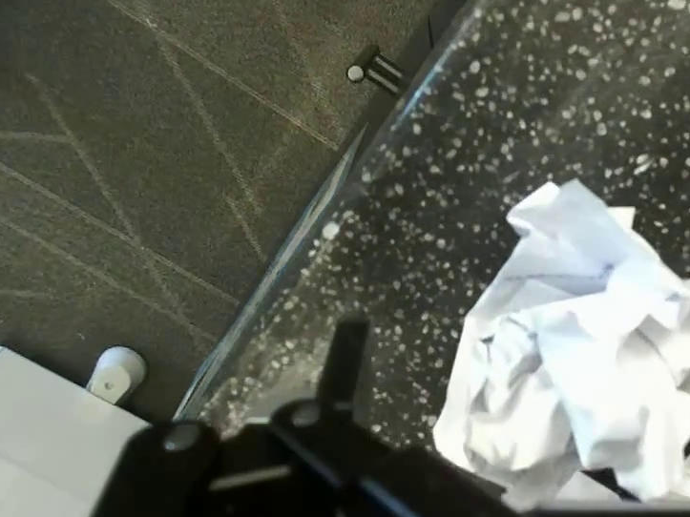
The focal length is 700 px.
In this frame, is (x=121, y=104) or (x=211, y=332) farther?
(x=211, y=332)

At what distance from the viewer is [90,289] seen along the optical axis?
1.153 metres

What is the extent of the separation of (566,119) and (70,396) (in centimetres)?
111.3

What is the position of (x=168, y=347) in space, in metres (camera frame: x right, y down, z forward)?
(-0.281, 0.144, 1.178)

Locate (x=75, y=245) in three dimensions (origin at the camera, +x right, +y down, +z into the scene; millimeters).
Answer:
(-407, -20, 1129)

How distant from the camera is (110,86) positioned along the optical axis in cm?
103.5

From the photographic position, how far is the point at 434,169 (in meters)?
0.168

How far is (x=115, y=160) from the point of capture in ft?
3.523

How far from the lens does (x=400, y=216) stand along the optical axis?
0.174 meters

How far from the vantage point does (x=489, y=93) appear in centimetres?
16.0

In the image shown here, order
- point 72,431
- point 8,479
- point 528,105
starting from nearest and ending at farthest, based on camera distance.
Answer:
point 528,105 < point 8,479 < point 72,431

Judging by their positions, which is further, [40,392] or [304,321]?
[40,392]

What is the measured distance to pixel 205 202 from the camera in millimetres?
1082

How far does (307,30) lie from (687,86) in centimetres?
87.5

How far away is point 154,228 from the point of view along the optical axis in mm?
1106

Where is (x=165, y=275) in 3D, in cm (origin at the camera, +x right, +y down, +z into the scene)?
(-27.5, 2.6, 113.2)

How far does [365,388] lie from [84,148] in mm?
1022

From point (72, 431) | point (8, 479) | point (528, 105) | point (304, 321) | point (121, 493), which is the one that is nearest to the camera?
point (121, 493)

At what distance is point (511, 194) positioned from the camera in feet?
0.553

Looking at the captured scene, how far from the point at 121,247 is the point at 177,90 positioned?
0.264 m

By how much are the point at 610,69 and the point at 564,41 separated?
0.013 metres

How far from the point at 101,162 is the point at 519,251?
1009mm
